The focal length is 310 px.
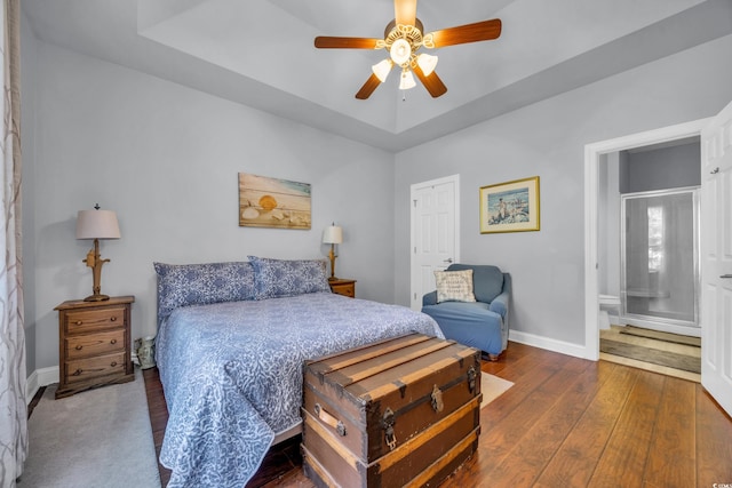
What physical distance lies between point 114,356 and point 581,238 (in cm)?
435

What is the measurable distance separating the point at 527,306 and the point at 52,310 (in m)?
4.55

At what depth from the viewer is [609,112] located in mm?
2975

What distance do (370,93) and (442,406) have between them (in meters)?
2.54

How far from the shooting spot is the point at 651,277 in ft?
14.6

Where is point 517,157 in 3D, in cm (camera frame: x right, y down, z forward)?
(179, -103, 364)

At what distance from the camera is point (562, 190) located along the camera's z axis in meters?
3.27

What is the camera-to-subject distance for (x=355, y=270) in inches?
181

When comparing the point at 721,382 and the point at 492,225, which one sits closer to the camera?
the point at 721,382

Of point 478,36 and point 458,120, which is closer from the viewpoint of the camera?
point 478,36

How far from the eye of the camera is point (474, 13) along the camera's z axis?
300 centimetres

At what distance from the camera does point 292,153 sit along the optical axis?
3.93 meters

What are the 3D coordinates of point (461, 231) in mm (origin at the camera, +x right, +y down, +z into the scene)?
(1299, -171, 4191)

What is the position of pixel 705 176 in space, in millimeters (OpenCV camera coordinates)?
(2636, -525, 2396)

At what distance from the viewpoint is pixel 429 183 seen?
4.62 metres

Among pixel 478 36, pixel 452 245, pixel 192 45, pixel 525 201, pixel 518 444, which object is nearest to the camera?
pixel 518 444

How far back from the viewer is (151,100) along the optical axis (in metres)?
3.00

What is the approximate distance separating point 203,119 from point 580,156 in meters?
3.95

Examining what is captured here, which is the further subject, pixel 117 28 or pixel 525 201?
pixel 525 201

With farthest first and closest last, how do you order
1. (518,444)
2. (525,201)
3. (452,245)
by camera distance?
1. (452,245)
2. (525,201)
3. (518,444)

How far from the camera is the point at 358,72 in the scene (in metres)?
3.66

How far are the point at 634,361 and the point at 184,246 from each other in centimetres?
455

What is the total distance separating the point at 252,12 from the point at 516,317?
4222 mm
